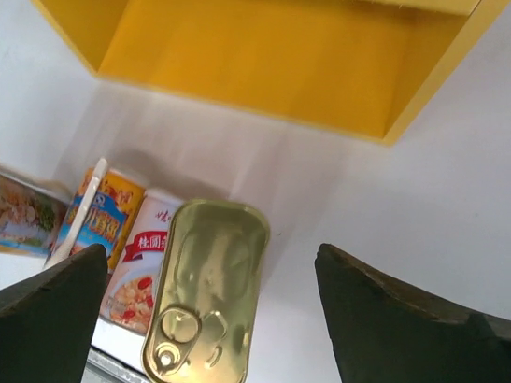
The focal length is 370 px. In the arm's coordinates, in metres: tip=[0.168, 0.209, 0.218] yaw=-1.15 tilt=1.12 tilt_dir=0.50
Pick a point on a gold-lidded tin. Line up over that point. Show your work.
Gold-lidded tin: at (207, 298)
Going straight down, the gripper lands at: (224, 259)
Offset right in the image ≈ -0.009 m
Offset up in the image ≈ -0.020 m
Image right, in the arm's axes = (cos(yaw), sin(yaw)) = (cos(-1.15), sin(-1.15)) = (0.408, -0.913)
Image up, in the arm's axes = (-sin(yaw), cos(yaw)) = (0.913, 0.408)
Move = offset right × image right + offset up × image up = -0.009 × (0.408, -0.913) + (-0.020) × (0.913, 0.408) = (-0.022, 0.000) m
Goal = tip + move = (0.168, 0.209) + (-0.022, 0.000) = (0.146, 0.209) m
Distance to move = √((-0.022)² + 0.000²) = 0.022 m
Lined up to begin with (within 0.02 m)? 0.022 ≥ 0.02, so no
